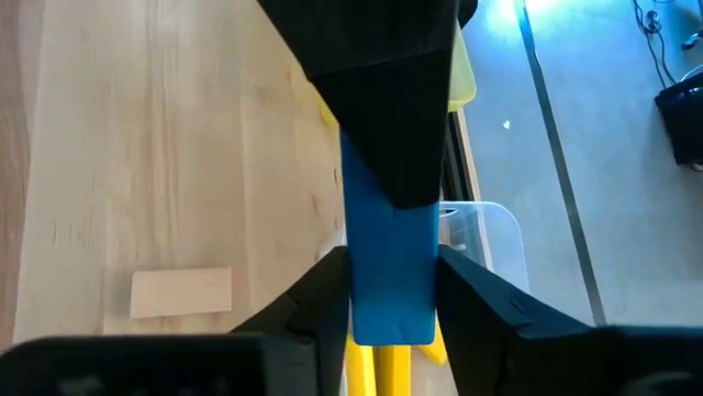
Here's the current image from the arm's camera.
<question>If the robot picked up the blue block seen at 391,234, which horizontal direction would it need to carry it to reach the plain wood block seen at 174,292?</question>
<answer>left</answer>
<question>With respect to the blue block seen at 391,234, where is the plain wood block seen at 174,292 in depth from the camera: farther or closer?</question>
<answer>farther</answer>
<question>The gripper's maximum opening is 0.6 inches. Is the plain wood block seen at 174,292 narrow enough to go between the fingers?</question>
<answer>no</answer>
